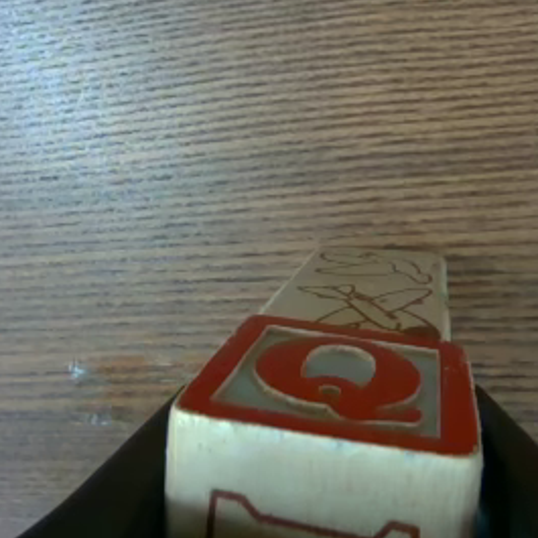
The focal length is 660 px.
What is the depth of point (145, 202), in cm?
15.9
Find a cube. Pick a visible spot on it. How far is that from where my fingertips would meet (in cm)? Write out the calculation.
Where the fingertips would meet: pixel (331, 414), depth ≈ 9.5 cm
Cube: pixel (323, 419), depth ≈ 6.5 cm
Ahead = object depth − fingertip depth = 6.5 − 9.5 = -3.0 cm
Right of the fingertips ≈ -0.1 cm
Down from the fingertips ≈ -1.0 cm
Total distance = √(ahead² + right² + down²) = √((-3.0)² + (-0.1)² + (-1.0)²) = 3.2 cm
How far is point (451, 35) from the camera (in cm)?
14.3
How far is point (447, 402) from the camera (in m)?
0.071
